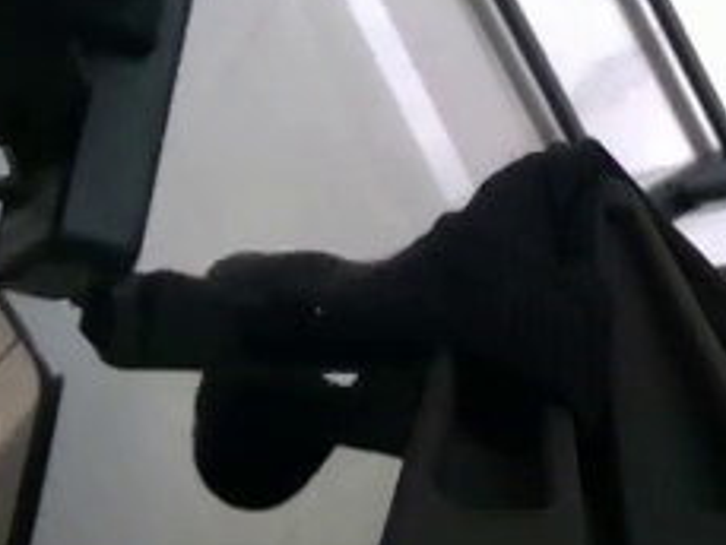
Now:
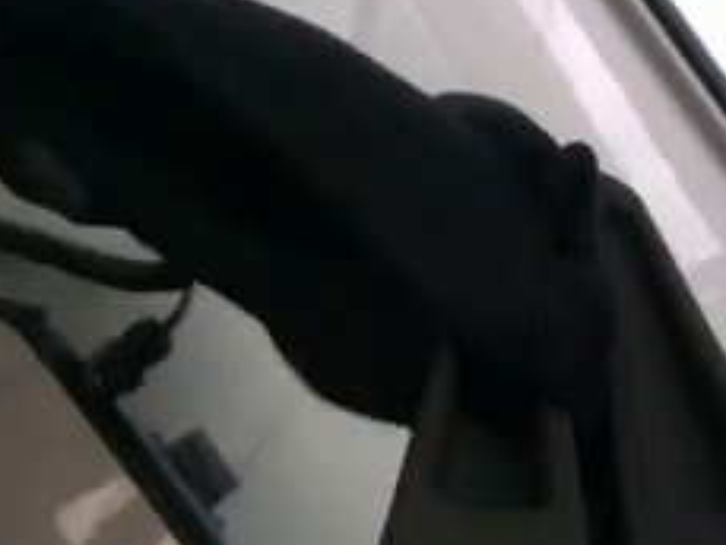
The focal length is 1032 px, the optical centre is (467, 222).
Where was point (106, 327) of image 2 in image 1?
out of view
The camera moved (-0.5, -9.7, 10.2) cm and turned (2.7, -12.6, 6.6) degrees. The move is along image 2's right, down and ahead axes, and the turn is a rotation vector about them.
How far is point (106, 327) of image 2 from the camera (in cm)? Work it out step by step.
Match in image 1: out of view, so can't triangulate
Depth ~ 76.7 cm
